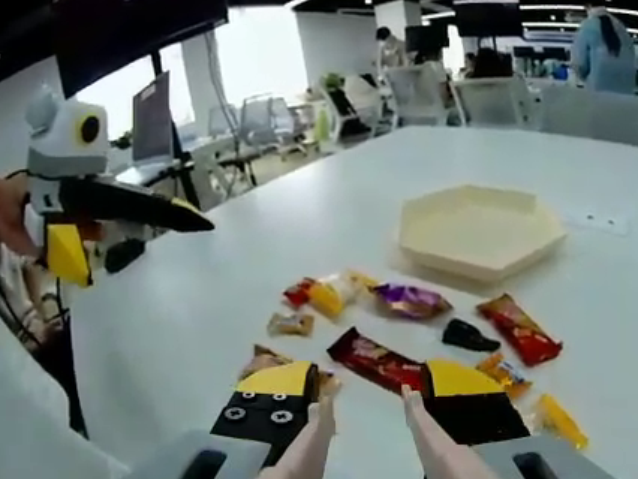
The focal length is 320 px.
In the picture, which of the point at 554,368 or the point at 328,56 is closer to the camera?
the point at 554,368

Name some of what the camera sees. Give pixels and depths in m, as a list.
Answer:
- dark red bar [373,359]: 0.233 m

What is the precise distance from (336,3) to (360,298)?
646.0cm

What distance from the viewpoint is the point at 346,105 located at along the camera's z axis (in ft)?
7.948

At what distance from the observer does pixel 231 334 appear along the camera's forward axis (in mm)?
314

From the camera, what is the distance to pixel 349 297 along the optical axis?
12.32 inches

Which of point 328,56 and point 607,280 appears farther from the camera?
point 328,56

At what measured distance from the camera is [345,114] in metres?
2.382

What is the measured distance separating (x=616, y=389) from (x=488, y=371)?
0.359ft

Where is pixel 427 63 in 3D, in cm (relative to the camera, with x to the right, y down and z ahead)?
(71.9, -122.2, 186.1)

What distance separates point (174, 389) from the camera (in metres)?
0.255

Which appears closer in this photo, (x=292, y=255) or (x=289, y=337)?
(x=289, y=337)

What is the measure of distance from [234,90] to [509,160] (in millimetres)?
4847

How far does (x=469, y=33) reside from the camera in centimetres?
210.0

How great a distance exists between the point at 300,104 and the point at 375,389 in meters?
4.525

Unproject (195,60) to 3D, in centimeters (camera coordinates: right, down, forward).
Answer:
(-199.3, -263.0, 401.8)

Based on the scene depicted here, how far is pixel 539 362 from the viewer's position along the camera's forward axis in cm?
18.9

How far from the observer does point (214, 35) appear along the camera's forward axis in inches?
158.24
